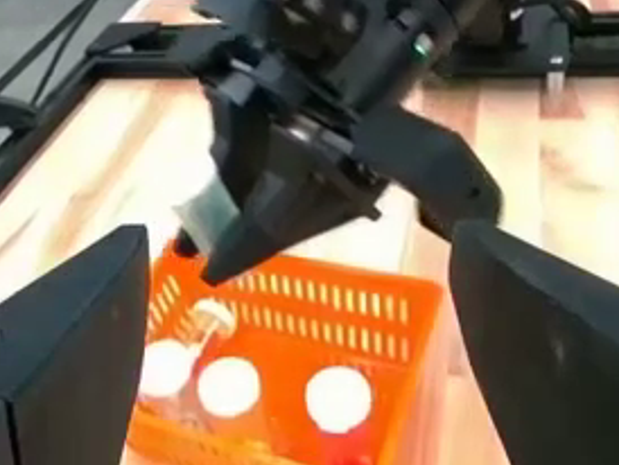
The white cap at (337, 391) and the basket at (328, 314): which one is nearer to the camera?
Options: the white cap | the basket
the white cap
